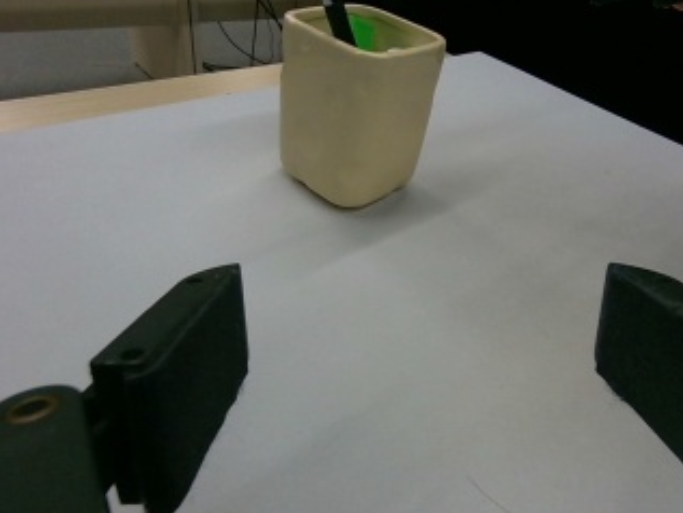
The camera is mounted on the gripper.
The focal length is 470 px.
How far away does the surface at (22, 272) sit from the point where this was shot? 25 cm.
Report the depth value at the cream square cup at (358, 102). 27 cm.
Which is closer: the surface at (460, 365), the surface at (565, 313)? The surface at (460, 365).
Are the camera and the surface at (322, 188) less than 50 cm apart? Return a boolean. True
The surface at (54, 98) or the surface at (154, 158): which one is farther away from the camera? The surface at (54, 98).
